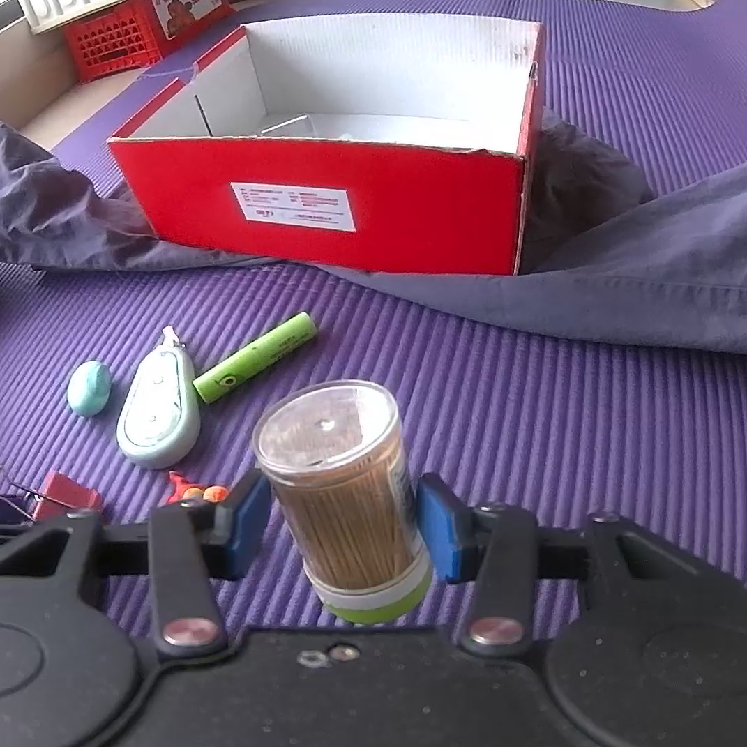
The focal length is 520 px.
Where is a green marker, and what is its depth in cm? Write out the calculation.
Pixel: (258, 355)
Opposite edges: (198, 394), (312, 320)
Apparent span = sqrt((312 - 198)^2 + (394 - 320)^2) = 136 px
Physical span ≈ 8.1 cm
Depth = focal length * physical span / apparent span = 520 * 8.1 / 136 = 31.0 cm
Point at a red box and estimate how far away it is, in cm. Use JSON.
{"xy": [138, 31], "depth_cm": 79.6}
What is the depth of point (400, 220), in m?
0.293
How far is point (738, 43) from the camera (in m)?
0.540
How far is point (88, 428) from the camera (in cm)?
30.6
